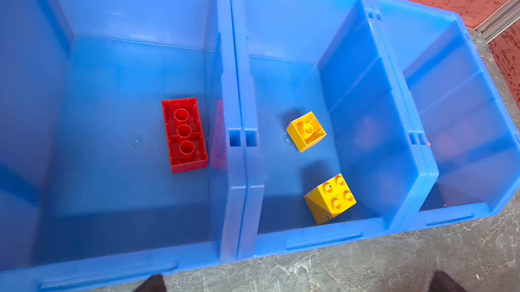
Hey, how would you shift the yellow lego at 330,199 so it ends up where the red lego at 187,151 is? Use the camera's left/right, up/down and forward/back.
13.6 centimeters left, 4.4 centimeters up, 0.5 centimeters back
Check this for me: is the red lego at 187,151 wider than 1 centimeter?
yes
